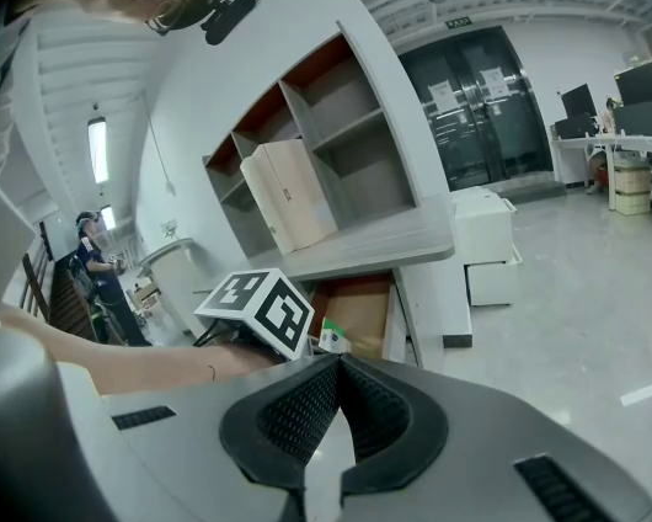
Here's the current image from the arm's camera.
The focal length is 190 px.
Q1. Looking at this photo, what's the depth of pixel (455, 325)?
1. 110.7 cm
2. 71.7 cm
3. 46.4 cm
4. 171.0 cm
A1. 2

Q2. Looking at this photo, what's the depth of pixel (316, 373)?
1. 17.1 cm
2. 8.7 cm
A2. 2

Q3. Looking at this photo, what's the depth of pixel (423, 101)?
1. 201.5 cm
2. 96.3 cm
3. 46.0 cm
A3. 1

